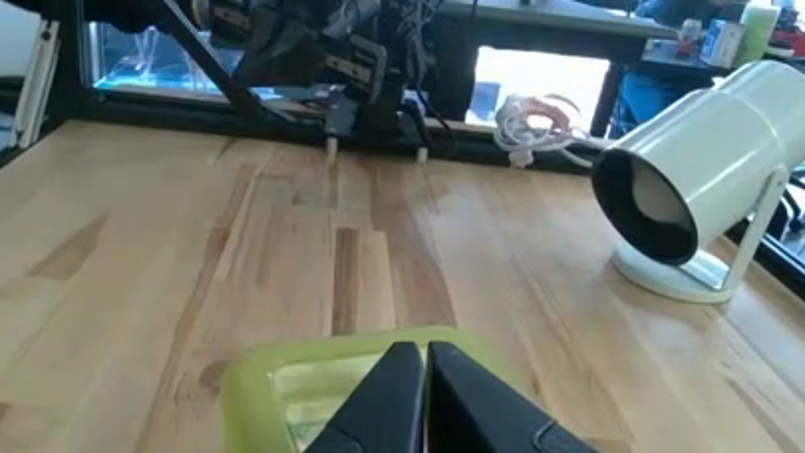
<question>How long is the white cylinder, as best you can tell? (in cm) No need to be exact.</question>
<answer>about 20 centimetres</answer>
<question>Width of the white cylinder please. (in cm) No need to be exact.</question>
<answer>about 12 centimetres</answer>
